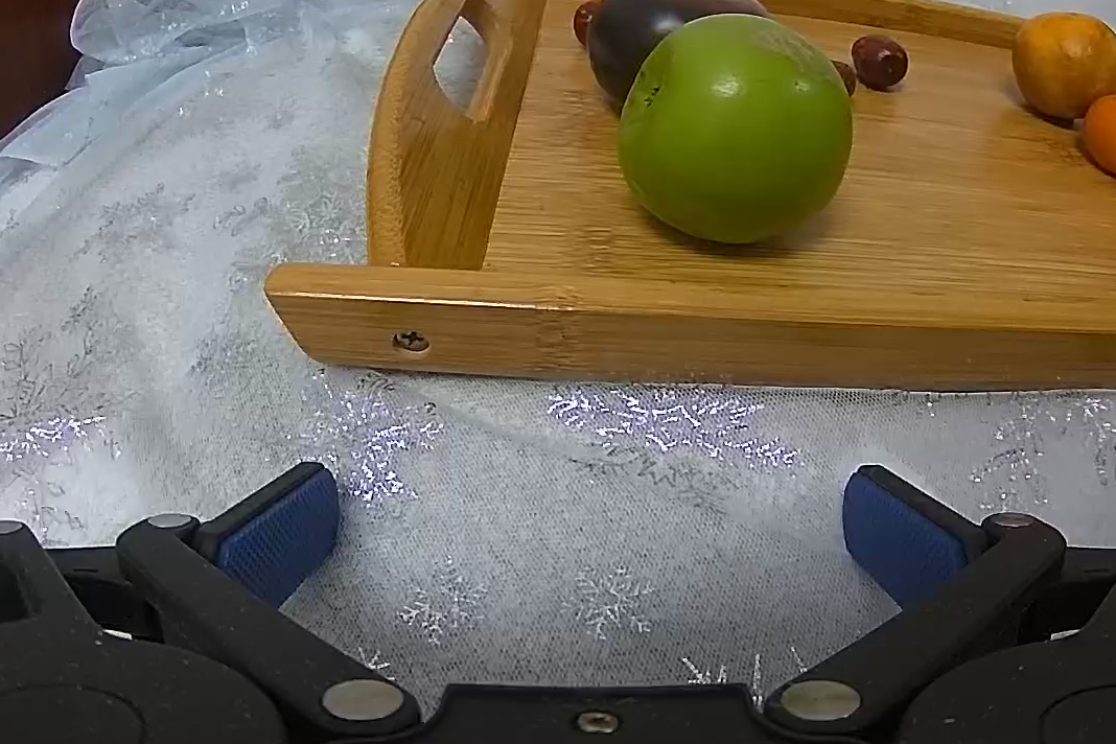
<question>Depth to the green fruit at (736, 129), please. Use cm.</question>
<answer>Approximately 17.4 centimeters</answer>
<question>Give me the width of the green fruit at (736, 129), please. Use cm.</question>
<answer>Approximately 5.6 centimeters</answer>
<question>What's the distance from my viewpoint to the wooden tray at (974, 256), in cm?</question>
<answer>Approximately 21.2 centimeters</answer>
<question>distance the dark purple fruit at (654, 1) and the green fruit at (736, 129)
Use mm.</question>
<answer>Approximately 83 millimeters</answer>
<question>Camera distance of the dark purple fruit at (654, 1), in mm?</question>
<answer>Approximately 235 millimeters</answer>
